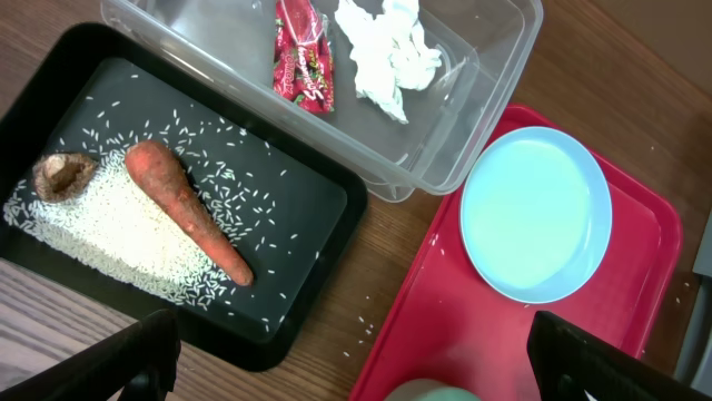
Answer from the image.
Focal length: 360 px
Q1. Looking at the image, how far left or right of the fingertips is the white tissue at (x=392, y=55)?
(A) right 3.3cm
(B) left 3.3cm
A1. A

Q2. What's the forward offset of the brown food scrap at (x=62, y=172) from the fingertips along the tool axis?
(A) 11.2cm
(B) 18.6cm
A2. B

Q3. How far off are the gripper fingertips from the bowl at (x=535, y=207)?
(A) 18.0cm
(B) 71.6cm
(C) 143.0cm
(D) 35.9cm
A3. D

